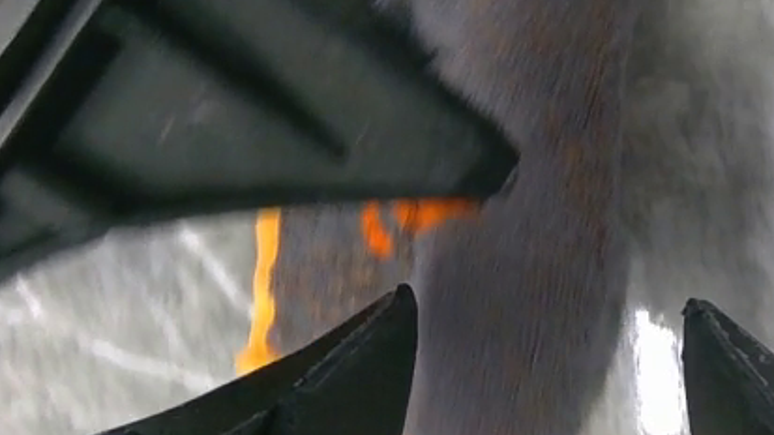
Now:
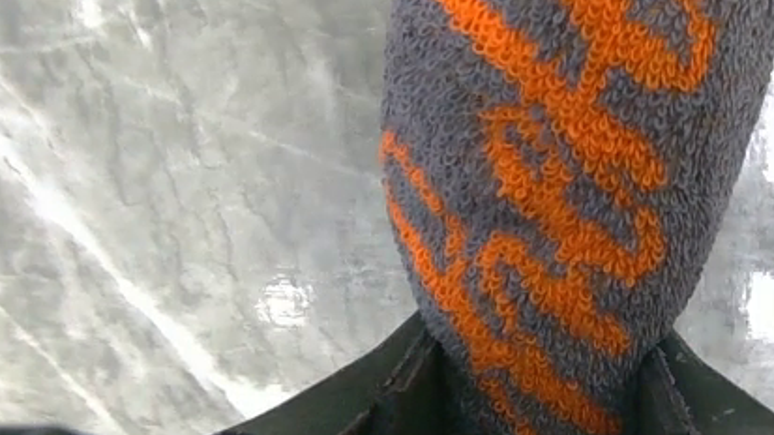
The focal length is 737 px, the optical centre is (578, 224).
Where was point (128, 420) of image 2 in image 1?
[189, 337]
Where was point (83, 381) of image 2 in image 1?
[162, 306]
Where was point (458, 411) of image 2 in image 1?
on the gripper
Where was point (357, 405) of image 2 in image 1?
on the gripper
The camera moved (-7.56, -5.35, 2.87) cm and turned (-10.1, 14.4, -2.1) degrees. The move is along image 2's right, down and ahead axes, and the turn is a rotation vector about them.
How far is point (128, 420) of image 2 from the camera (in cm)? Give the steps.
Match in image 1: (189, 337)
Lens distortion: small
Corrected for the turn = (189, 337) rotated by (10.1, -14.4, 2.1) degrees = (-87, 194)
Disparity in y = 194 - 420 = -226 px
Pixels from centre = 194 - 224 = -30 px
Depth = (focal length · move down - pixels from centre · move ahead) / disparity = (737 · (-5.35) - (-30) · 2.87) / (-226) = (-3942.95 - (-86.1)) / (-226) = -3856.85 / (-226) = 17.1 cm
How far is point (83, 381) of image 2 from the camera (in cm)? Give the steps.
Match in image 1: (162, 306)
Lens distortion: small
Corrected for the turn = (162, 306) rotated by (10.1, -14.4, 2.1) degrees = (-129, 156)
Disparity in y = 156 - 381 = -225 px
Pixels from centre = 156 - 224 = -68 px
Depth = (focal length · move down - pixels from centre · move ahead) / disparity = (737 · (-5.35) - (-68) · 2.87) / (-225) = (-3942.95 - (-195.16)) / (-225) = -3747.79 / (-225) = 16.7 cm
